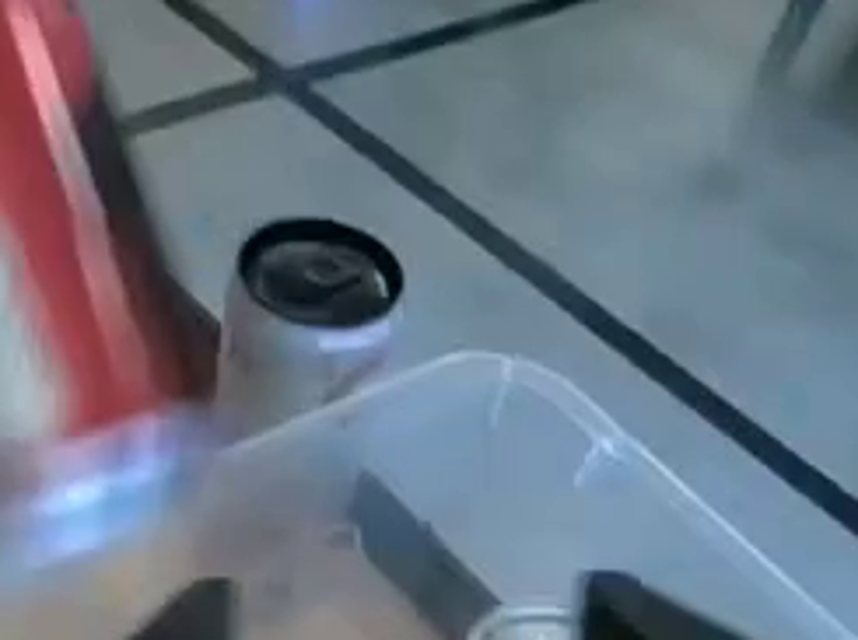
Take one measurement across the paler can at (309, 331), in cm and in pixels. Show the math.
Physical span ~ 5.3 cm
Edge pixels: (226, 323), (390, 339)
Span in pixels = sqrt((390 - 226)**2 + (339 - 323)**2) = 165 px
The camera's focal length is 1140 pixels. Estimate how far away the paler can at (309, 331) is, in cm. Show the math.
Distance from the camera = focal length * physical span / span in pixels = 1140 * 5.3 / 165 = 36.6 cm
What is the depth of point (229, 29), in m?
2.609
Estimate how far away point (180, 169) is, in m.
2.194
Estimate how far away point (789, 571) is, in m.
1.706
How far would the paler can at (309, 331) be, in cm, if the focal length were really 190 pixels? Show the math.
Distance from the camera = focal length * physical span / span in pixels = 190 * 5.3 / 165 = 6.1 cm
